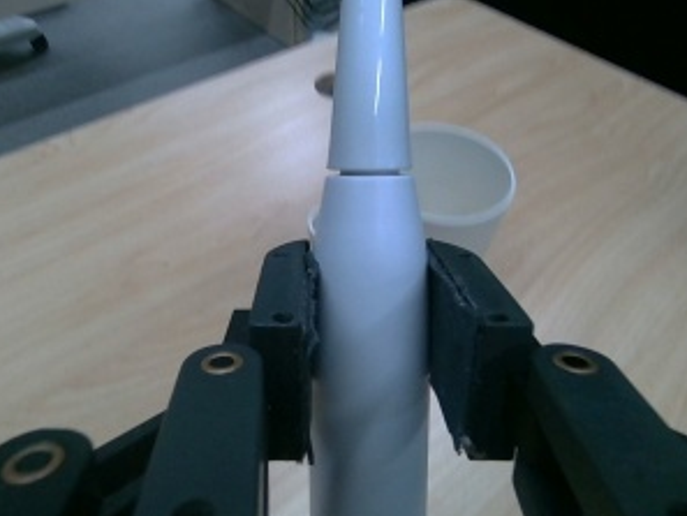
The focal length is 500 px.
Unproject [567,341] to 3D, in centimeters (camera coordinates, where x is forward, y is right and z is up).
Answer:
(31.3, 13.6, -5.1)

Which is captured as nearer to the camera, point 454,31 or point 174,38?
point 454,31

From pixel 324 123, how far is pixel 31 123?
126.9 cm

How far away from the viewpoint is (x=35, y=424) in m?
0.260

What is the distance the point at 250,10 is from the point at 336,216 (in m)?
1.905

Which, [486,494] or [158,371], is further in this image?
[158,371]

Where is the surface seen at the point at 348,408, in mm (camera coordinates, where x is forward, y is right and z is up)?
(95, 1, -28)

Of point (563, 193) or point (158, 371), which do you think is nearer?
point (158, 371)

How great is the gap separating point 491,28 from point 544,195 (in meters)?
0.271

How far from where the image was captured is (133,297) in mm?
315

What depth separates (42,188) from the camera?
0.373m

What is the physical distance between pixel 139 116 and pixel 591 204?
38.1cm

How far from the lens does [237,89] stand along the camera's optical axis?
470 mm

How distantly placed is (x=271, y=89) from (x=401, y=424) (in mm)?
429

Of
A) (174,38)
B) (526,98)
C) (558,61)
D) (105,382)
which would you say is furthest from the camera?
(174,38)

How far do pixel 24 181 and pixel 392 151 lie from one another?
385mm

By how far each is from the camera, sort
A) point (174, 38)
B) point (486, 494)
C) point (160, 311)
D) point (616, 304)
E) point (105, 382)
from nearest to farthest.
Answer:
1. point (486, 494)
2. point (105, 382)
3. point (160, 311)
4. point (616, 304)
5. point (174, 38)

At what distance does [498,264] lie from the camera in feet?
1.146

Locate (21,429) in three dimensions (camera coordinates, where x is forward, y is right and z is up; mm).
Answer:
(258, -173, -92)

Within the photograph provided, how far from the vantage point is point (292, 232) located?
358mm

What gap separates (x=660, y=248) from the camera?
0.366 m

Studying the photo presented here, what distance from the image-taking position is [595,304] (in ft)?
1.089

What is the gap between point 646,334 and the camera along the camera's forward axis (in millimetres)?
320
